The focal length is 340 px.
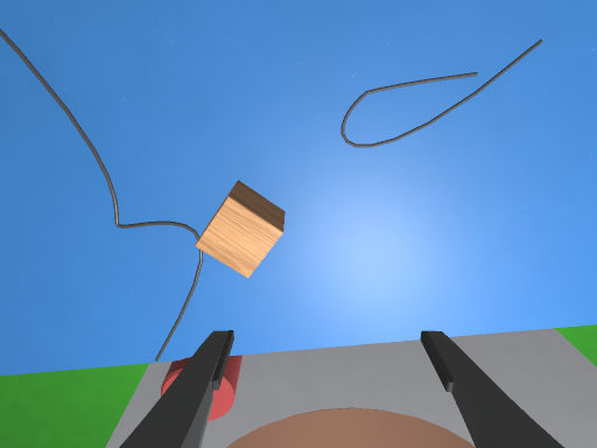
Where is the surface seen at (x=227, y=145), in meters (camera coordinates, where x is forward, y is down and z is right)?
(0.326, -0.075, -0.067)

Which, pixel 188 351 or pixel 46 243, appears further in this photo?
pixel 188 351

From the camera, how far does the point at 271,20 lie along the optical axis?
28.9 cm

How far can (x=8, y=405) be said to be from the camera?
4.115 ft

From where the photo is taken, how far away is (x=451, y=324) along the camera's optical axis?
40.7 cm

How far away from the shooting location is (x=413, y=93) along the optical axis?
0.31m

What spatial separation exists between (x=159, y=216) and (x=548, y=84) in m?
0.39

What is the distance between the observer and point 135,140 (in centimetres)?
32.4

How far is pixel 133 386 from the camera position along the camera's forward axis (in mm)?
1228

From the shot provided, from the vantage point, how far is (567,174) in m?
0.34

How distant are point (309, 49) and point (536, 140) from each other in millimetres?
233

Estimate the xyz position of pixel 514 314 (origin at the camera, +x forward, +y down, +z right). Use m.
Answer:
(0.402, 0.106, 0.254)

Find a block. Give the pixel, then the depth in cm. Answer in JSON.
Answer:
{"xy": [243, 230], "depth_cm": 29.8}

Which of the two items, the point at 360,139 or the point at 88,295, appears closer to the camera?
the point at 360,139

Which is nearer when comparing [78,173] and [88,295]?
[78,173]

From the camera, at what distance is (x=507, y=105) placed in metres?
0.32

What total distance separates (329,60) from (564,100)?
22.1 cm

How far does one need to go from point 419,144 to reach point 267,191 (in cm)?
15.4
